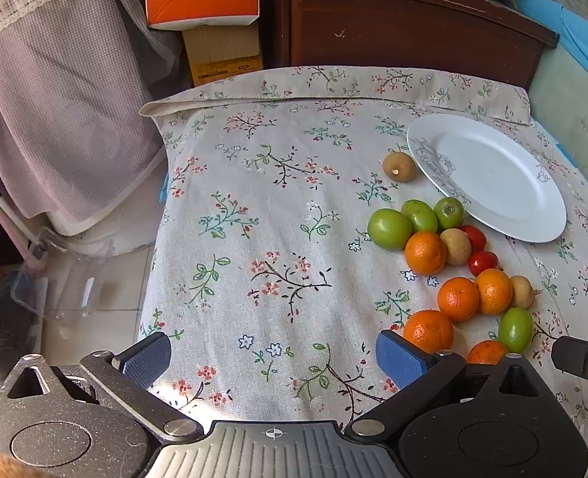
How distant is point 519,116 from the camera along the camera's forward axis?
41.0cm

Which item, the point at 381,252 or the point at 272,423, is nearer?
the point at 272,423

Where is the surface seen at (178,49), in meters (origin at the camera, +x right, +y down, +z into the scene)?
(-0.191, -0.329, 0.454)

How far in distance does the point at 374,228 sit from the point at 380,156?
11.5 centimetres

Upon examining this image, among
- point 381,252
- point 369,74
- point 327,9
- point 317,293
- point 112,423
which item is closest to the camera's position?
point 112,423

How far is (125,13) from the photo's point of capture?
0.34 meters

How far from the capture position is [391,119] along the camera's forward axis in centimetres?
36.2

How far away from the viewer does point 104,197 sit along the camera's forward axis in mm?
492

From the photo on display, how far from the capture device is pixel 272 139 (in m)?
0.32

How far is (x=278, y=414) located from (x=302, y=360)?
36mm

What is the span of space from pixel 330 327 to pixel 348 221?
0.09 meters

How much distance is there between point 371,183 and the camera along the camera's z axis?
0.29 meters

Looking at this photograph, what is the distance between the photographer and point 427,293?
21.6 cm

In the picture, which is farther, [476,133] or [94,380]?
[476,133]

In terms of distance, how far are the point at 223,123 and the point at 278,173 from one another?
4.32 inches

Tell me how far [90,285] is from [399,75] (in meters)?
0.68

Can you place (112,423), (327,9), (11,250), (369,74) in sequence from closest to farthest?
(112,423) → (327,9) → (369,74) → (11,250)

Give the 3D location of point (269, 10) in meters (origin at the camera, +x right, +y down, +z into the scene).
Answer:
(-0.030, -0.346, 0.394)

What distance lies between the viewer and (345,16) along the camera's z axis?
33.9 cm

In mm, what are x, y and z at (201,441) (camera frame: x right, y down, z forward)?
(-18, 41, 53)

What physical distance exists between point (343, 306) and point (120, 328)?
48.8cm

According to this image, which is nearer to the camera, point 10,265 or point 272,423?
point 272,423

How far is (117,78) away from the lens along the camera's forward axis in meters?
0.38
